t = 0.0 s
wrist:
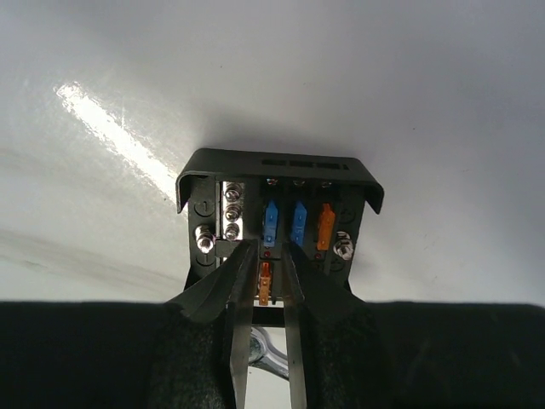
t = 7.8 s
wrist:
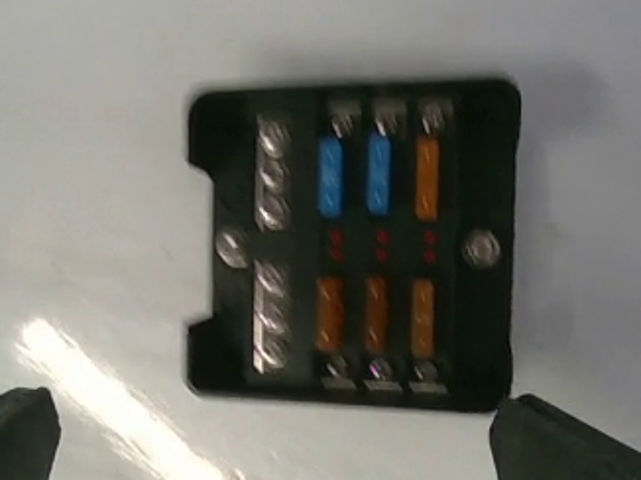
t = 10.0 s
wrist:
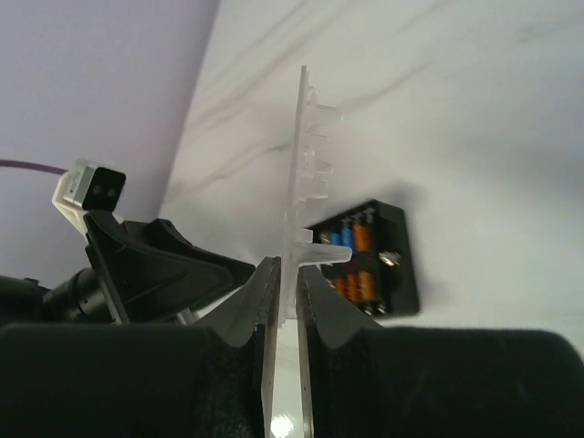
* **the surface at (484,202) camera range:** 9 in
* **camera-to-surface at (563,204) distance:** 8 in
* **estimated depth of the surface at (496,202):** 9 in
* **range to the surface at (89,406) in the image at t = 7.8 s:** 10 in
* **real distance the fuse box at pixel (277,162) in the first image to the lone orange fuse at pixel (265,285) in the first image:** 2 in
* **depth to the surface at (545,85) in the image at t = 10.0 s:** 8 in
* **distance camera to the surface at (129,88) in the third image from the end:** 6 in
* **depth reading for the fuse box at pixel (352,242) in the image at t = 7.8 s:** 8 in
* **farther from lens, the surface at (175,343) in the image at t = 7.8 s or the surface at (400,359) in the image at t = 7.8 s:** the surface at (175,343) in the image at t = 7.8 s
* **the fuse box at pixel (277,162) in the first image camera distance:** 6 in
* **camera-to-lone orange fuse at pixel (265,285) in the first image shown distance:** 6 in
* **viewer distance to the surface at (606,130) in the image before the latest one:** 9 in
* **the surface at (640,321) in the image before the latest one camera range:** 9 in
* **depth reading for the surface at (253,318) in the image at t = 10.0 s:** 3 in
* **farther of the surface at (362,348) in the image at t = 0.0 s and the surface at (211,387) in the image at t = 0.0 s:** the surface at (211,387) in the image at t = 0.0 s
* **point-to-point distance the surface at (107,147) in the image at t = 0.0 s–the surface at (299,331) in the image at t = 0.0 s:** 5 in
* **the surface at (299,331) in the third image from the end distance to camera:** 3 in
